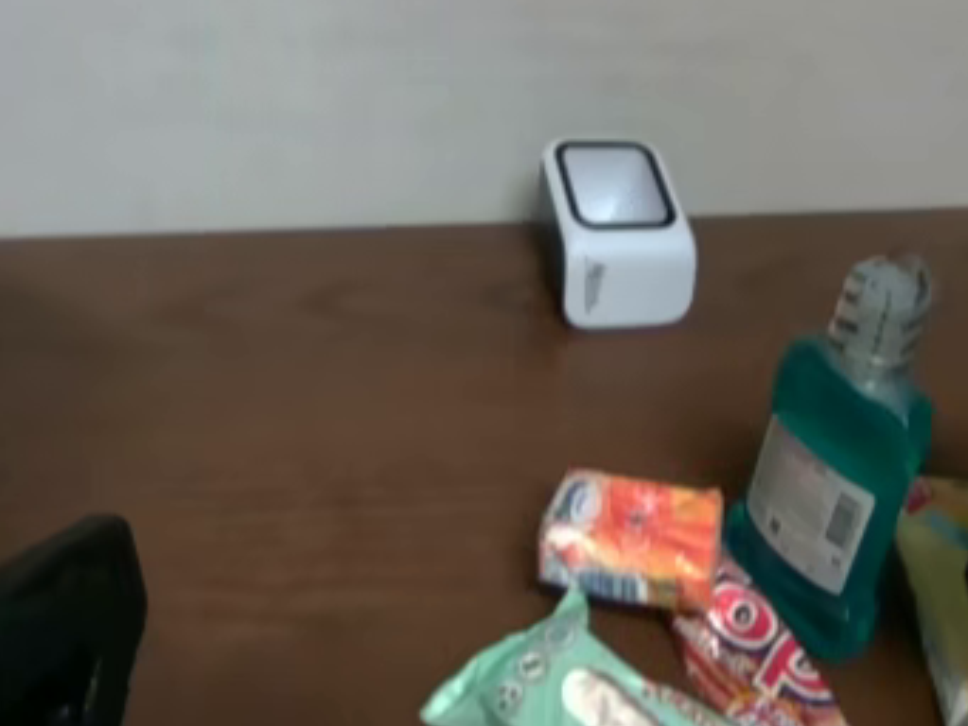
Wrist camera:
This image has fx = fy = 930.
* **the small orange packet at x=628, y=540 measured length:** 7.4 cm.
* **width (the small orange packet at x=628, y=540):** 5.0 cm.
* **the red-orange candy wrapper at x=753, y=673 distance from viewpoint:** 36.7 cm.
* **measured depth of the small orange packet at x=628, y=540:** 38.0 cm.
